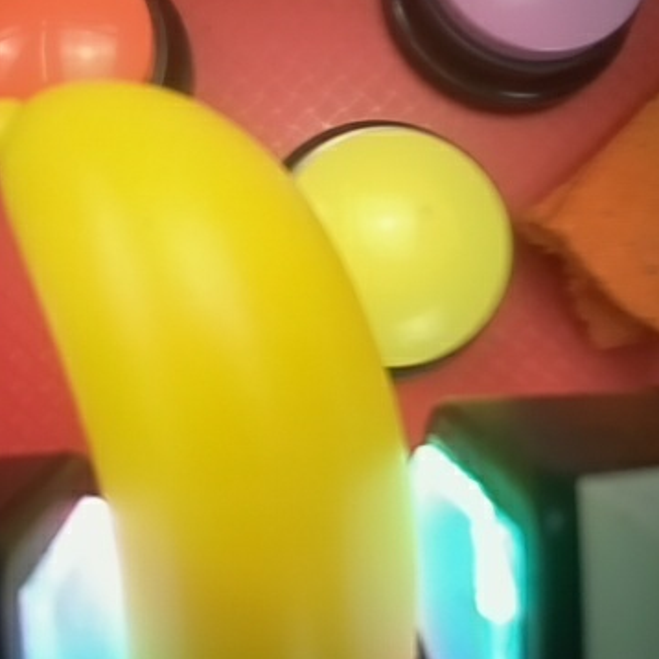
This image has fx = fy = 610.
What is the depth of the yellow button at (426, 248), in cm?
18.4
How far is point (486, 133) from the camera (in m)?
0.209
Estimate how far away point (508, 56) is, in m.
0.186
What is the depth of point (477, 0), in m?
0.179
